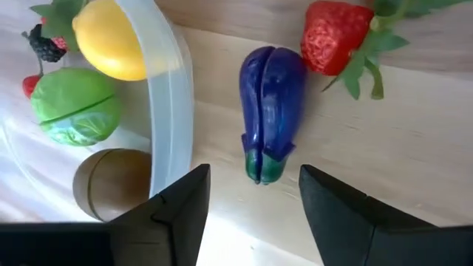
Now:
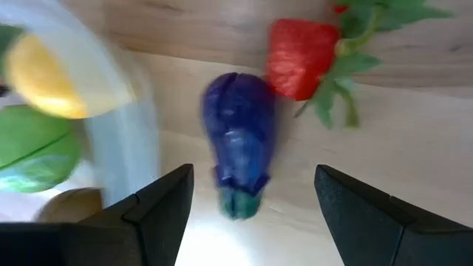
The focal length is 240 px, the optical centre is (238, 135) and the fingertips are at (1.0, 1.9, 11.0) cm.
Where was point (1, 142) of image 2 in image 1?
[59, 96]
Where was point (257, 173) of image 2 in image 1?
[284, 140]
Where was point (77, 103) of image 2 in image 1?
[130, 66]
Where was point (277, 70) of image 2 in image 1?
[313, 43]
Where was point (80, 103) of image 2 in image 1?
[134, 65]
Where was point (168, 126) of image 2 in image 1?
[201, 97]
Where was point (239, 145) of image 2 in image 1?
[270, 113]
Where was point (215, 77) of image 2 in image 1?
[252, 51]
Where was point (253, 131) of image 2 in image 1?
[284, 100]
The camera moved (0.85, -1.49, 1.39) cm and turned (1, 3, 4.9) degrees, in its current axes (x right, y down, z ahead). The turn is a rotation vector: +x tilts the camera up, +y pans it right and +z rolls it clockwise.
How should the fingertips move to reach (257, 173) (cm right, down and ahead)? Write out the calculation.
Match in image 1: (284, 140)
Lens distortion: small
With the camera's turn undone = (284, 140) rotated by (-1, -3, -4.9) degrees = (272, 141)
Shift in y = 141 - 173 = -32 px
Pixels from centre = 141 - 135 = 6 px
Depth = (focal length × move down - pixels from centre × move ahead) / shift = (240 × (-1.49) - 6 × 1.39) / (-32) = (-357.6 - 8.34) / (-32) = -365.94 / (-32) = 11.4 cm
Right of the camera = (x - centre x) × depth / focal length = (257 - 238) × 11.4 / 240 = 0.9 cm
Down from the camera = (y - centre y) × depth / focal length = (173 - 135) × 11.4 / 240 = 1.8 cm
From the fingertips = (right, down, depth) - fingertips = (0.9, 1.8, 11.4) - (1.0, 1.9, 11.0) = (-0.1, -0.1, 0.4) cm
Between the fingers? yes
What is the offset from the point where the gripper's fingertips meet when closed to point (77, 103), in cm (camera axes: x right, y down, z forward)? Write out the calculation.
Match in image 1: (130, 66)
Lens distortion: small
With the camera's turn undone = (130, 66) rotated by (-1, -3, -4.9) degrees = (110, 79)
Shift in x = 110 - 77 = 33 px
Pixels from centre = 110 - 238 = -128 px
Depth = (focal length × move right - pixels from centre × move ahead) / shift = (240 × 0.85 - (-128) × 1.39) / 33 = (204 - (-177.92)) / 33 = 381.92 / 33 = 11.6 cm
Right of the camera = (x - centre x) × depth / focal length = (77 - 238) × 11.6 / 240 = -7.8 cm
Down from the camera = (y - centre y) × depth / focal length = (103 - 135) × 11.6 / 240 = -1.5 cm
From the fingertips = (right, down, depth) - fingertips = (-7.8, -1.5, 11.6) - (1.0, 1.9, 11.0) = (-8.8, -3.4, 0.6) cm
Between the fingers? no
